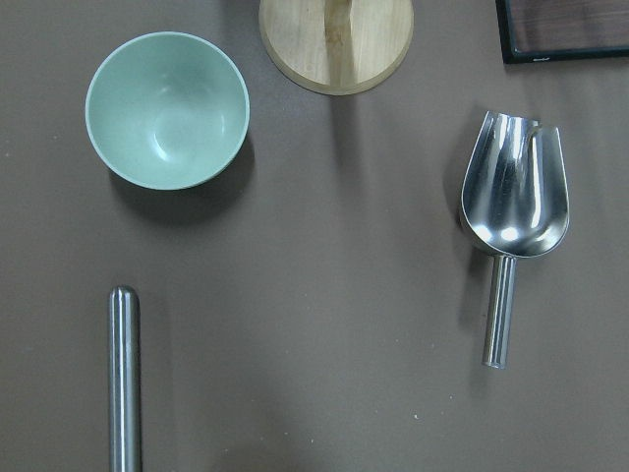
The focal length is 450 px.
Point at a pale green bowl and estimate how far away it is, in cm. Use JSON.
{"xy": [167, 103], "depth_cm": 42.5}
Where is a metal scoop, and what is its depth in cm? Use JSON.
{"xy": [514, 194], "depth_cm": 41.7}
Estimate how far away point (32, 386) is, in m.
0.406
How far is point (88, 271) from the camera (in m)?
0.417
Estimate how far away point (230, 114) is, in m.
0.409
